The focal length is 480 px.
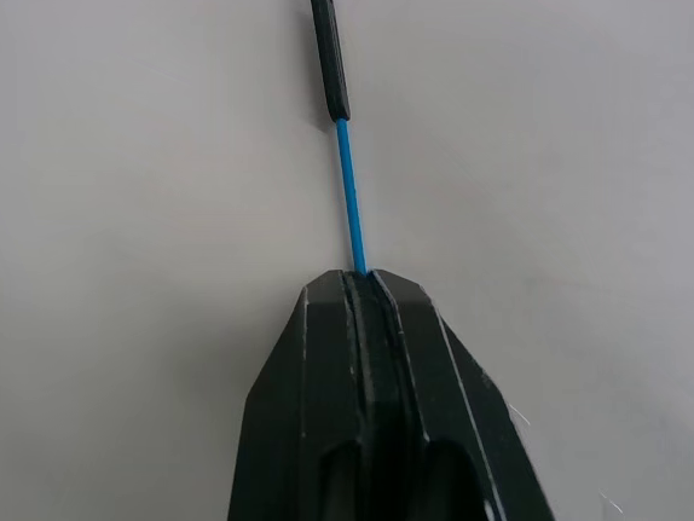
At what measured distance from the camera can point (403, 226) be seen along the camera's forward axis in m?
0.104

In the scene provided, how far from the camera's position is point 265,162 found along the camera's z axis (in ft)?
0.343

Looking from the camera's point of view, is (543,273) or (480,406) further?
(543,273)

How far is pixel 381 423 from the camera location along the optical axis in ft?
0.198

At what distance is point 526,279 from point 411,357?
0.047m

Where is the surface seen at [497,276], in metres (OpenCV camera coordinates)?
(0.032, 0.003, 0.100)

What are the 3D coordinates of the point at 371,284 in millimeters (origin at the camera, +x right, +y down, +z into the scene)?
(4, 4, 83)

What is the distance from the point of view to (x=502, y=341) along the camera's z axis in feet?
0.317

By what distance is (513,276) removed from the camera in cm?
9.9

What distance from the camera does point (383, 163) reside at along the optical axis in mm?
107

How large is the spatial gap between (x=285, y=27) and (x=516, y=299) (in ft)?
0.263

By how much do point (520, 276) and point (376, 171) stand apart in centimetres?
3.9

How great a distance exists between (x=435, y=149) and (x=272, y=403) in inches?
2.74

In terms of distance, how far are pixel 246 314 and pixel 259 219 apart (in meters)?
0.021

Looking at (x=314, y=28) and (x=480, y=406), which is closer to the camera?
(x=480, y=406)

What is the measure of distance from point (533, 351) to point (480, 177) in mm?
39

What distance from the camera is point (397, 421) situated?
0.199ft

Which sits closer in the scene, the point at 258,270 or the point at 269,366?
the point at 269,366

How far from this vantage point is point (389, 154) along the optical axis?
0.351ft

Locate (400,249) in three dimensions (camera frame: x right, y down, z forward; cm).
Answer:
(1.2, -0.2, 10.3)

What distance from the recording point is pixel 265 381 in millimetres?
63
